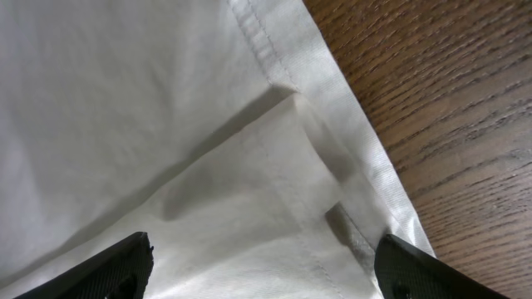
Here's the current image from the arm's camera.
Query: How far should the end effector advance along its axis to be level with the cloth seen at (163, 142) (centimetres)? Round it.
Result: 3 cm
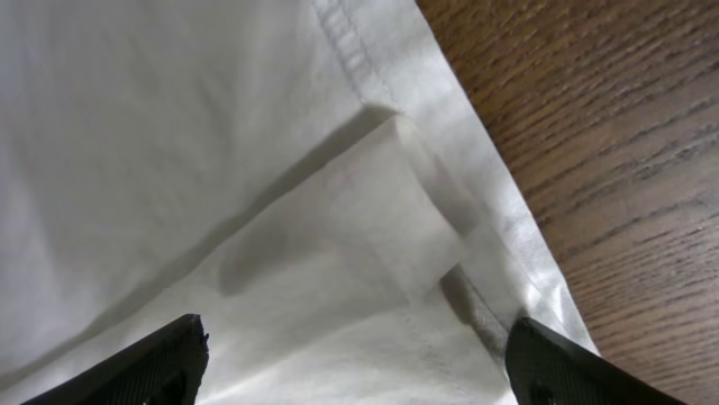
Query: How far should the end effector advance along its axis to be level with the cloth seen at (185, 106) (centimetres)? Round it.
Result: 4 cm
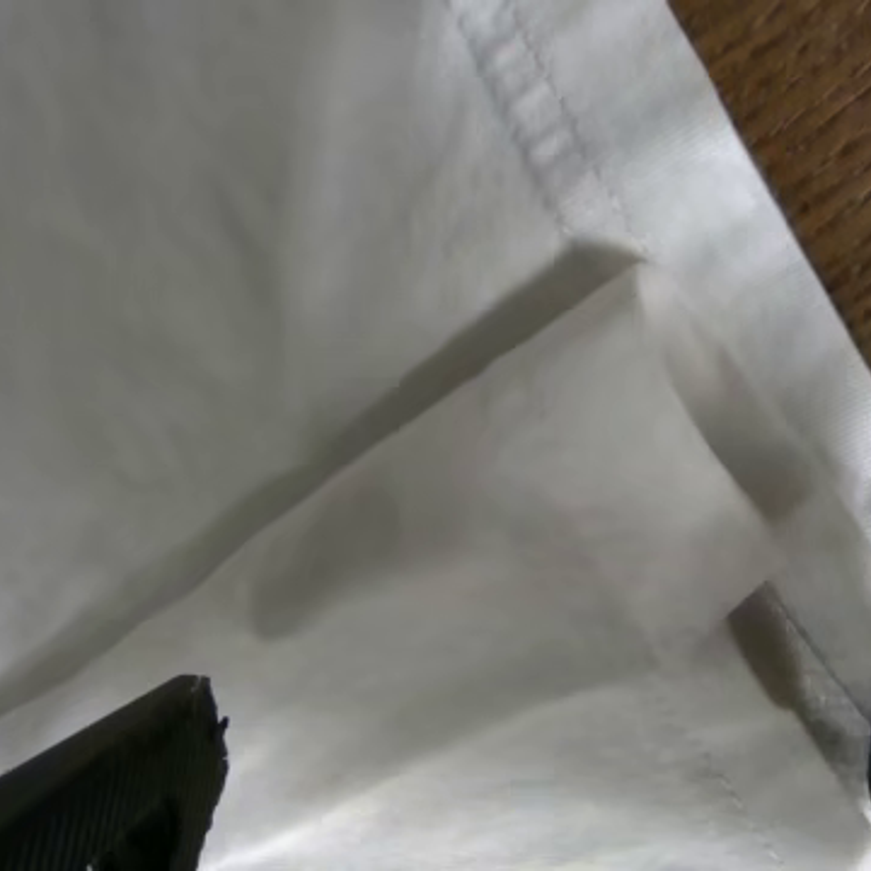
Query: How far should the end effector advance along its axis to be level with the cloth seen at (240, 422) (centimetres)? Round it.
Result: 3 cm
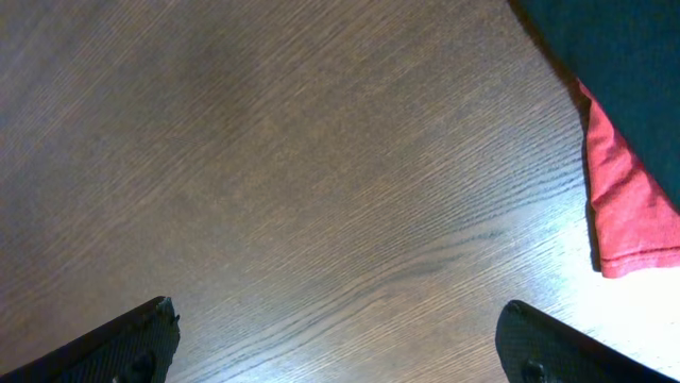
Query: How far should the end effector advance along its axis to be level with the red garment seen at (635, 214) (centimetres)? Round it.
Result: 13 cm
